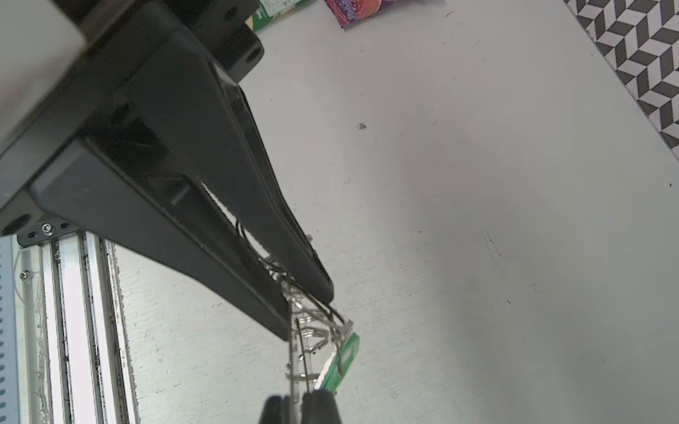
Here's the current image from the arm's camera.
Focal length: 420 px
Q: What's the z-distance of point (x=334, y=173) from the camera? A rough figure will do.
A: 51 centimetres
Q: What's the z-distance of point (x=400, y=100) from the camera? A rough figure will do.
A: 57 centimetres
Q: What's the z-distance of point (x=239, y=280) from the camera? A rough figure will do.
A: 12 centimetres
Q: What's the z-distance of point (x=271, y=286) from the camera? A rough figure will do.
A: 13 centimetres
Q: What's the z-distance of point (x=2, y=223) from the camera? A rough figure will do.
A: 10 centimetres
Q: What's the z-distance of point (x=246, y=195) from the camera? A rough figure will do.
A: 11 centimetres
